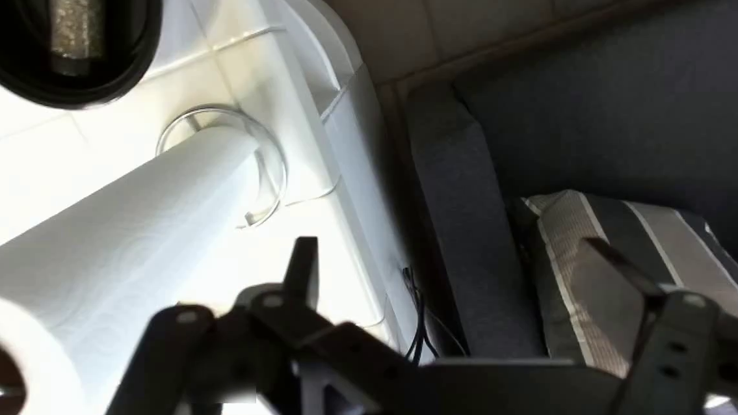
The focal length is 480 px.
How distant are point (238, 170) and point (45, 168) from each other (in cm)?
23.1

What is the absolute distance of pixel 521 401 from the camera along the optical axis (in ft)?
0.28

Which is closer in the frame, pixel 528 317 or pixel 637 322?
pixel 637 322

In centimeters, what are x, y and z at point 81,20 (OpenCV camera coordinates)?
(-23.0, -15.0, 37.5)

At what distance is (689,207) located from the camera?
923mm

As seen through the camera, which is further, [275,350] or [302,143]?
[302,143]

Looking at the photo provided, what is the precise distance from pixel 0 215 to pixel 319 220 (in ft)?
1.10

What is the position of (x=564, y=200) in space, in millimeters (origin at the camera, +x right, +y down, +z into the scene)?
(357, -14, 884)

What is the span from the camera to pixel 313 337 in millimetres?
94

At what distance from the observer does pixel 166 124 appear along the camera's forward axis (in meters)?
0.44

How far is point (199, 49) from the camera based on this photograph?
0.41m

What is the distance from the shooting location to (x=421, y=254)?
1065 millimetres

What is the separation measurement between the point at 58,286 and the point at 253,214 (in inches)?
10.95

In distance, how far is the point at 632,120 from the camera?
874mm

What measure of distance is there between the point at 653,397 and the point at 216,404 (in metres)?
0.09

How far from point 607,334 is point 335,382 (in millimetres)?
93

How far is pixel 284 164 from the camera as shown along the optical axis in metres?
0.45

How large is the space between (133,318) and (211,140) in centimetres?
20.4

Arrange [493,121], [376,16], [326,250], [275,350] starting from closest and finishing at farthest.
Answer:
[275,350], [326,250], [493,121], [376,16]

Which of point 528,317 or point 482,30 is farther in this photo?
point 482,30

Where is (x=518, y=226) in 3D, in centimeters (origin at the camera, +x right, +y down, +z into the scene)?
(28.2, 3.6, 91.3)

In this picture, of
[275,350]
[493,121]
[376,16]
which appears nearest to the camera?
[275,350]

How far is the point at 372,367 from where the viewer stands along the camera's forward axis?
8.6 cm
